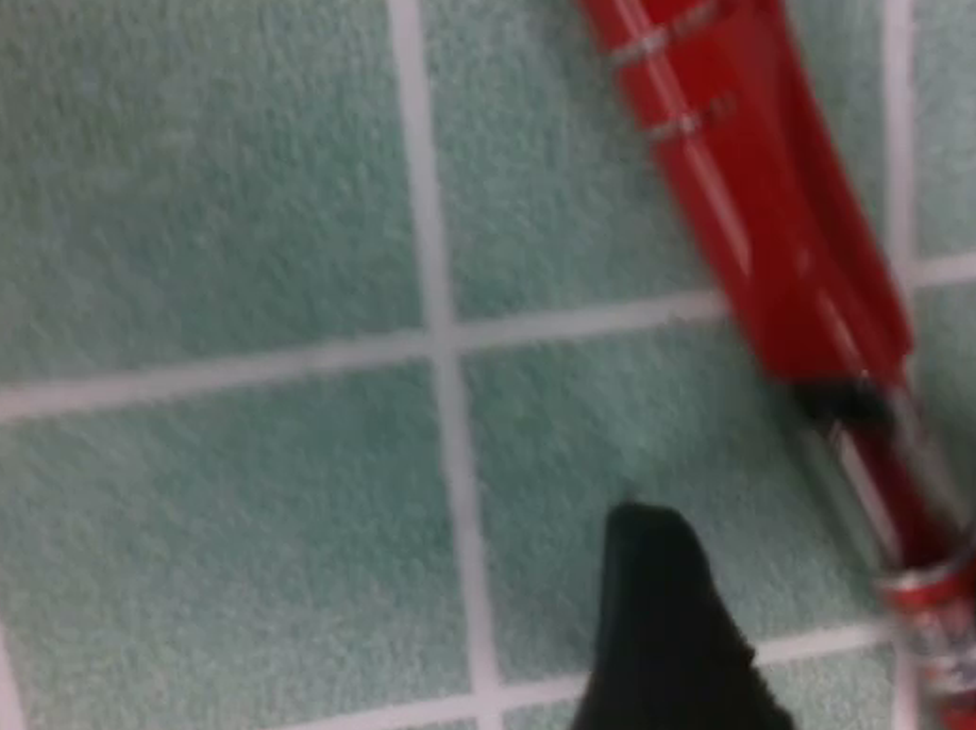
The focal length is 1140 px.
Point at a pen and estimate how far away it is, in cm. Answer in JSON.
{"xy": [756, 206], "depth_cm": 9.9}
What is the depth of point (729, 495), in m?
0.119
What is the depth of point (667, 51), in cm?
9.6
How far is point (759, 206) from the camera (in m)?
0.099
